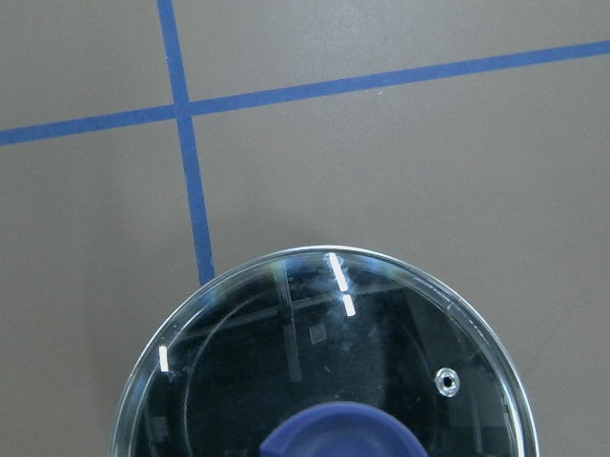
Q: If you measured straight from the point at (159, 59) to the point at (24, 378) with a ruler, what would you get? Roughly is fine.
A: Roughly 22 centimeters.
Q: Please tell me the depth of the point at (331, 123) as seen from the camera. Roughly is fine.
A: Somewhere near 30 centimeters.
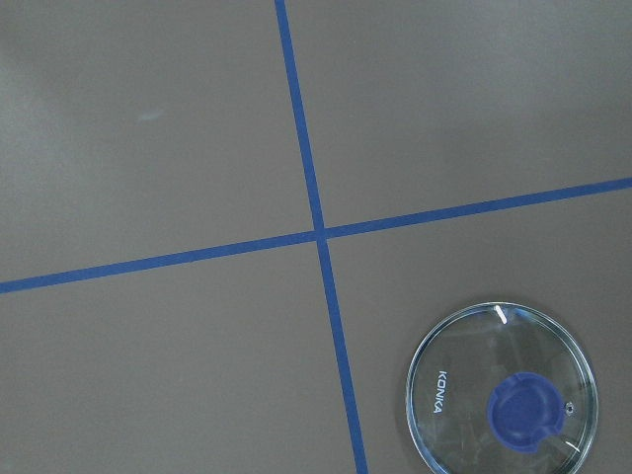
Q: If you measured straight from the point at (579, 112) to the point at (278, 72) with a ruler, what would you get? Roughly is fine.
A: Roughly 30 centimeters.
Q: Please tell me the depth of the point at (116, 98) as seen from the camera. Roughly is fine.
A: Somewhere near 45 centimeters.
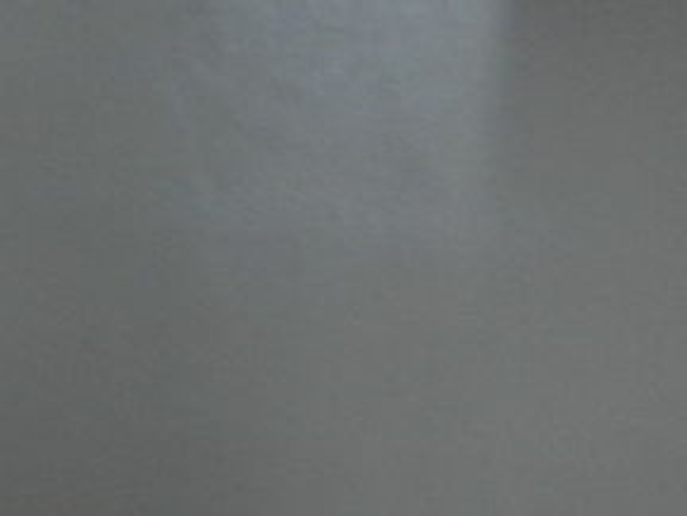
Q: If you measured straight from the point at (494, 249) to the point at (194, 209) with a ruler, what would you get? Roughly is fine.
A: Roughly 12 centimeters.
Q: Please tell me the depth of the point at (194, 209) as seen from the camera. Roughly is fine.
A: Somewhere near 42 centimeters.
